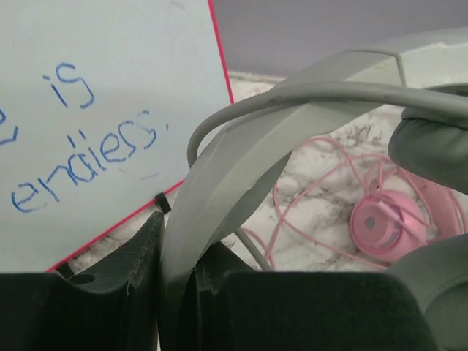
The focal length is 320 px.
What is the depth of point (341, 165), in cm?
54.7
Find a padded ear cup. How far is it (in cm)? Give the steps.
Location: (383, 239)
Opposite edges: (355, 243), (418, 206)
Size in pixels = sqrt((418 - 355)^2 + (243 - 206)^2) = 73 px
True size ≈ 10.2 cm
Depth = focal length * true size / size in pixels = 320 * 10.2 / 73 = 44.7 cm
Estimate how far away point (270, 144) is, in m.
0.074
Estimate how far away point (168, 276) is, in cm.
8.7
